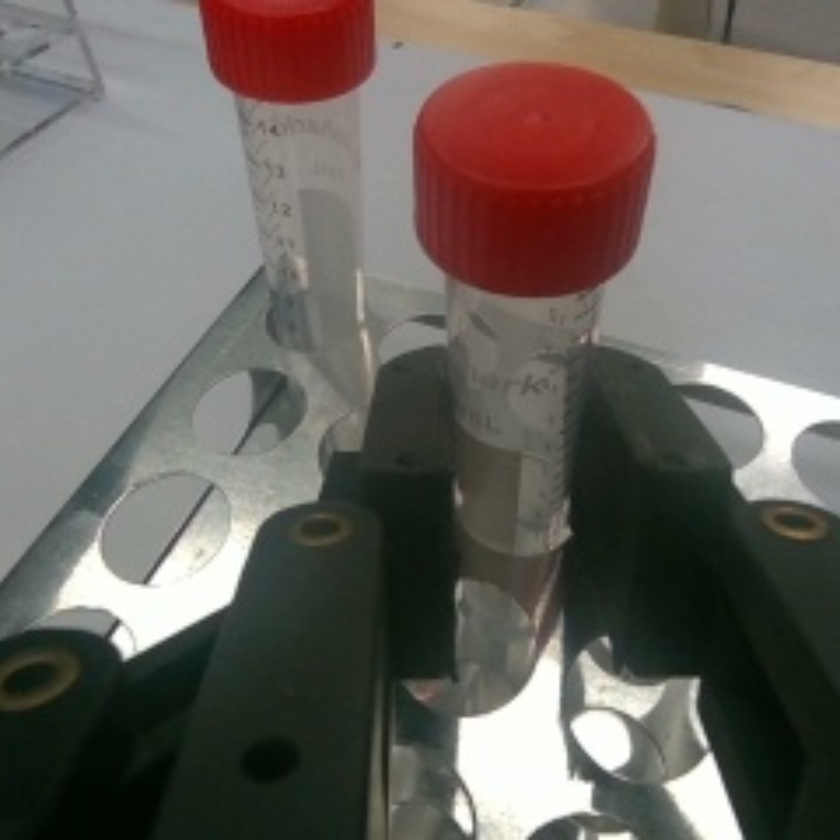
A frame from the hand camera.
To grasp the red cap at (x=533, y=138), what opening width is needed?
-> 18mm
